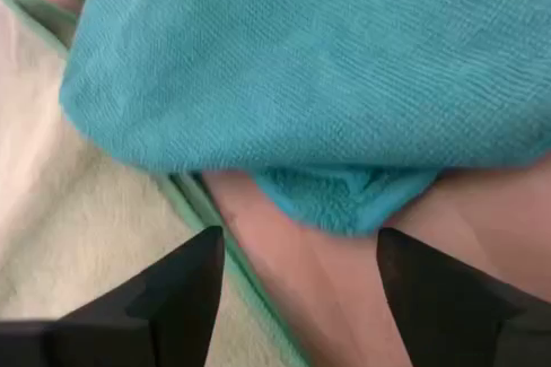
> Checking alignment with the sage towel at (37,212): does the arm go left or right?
Left
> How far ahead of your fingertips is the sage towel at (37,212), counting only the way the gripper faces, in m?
0.077 m
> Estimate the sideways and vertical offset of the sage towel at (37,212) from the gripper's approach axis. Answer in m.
0.135 m to the left / 0.030 m down
